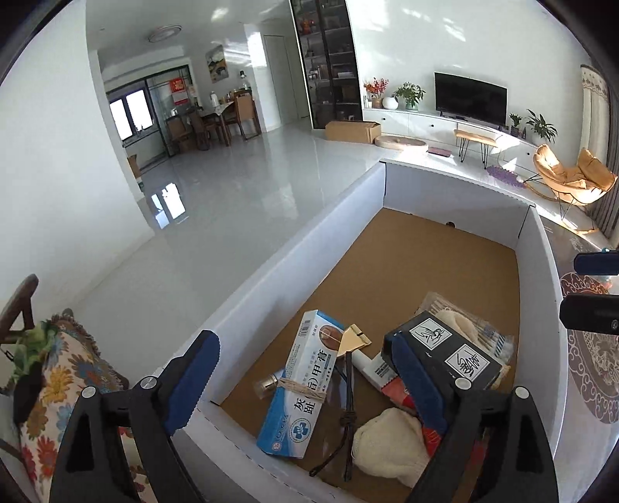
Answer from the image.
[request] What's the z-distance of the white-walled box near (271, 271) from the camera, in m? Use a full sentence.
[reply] The depth of the white-walled box near (271, 271) is 0.234 m.
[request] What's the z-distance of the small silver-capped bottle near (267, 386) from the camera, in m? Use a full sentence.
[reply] The depth of the small silver-capped bottle near (267, 386) is 0.222 m.
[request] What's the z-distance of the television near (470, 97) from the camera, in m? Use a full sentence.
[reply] The depth of the television near (470, 97) is 1.634 m.
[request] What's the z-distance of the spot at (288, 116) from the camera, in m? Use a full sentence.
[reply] The depth of the spot at (288, 116) is 4.024 m.
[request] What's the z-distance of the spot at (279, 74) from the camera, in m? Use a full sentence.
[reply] The depth of the spot at (279, 74) is 3.405 m.
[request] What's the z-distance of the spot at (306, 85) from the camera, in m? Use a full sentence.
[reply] The depth of the spot at (306, 85) is 2.690 m.
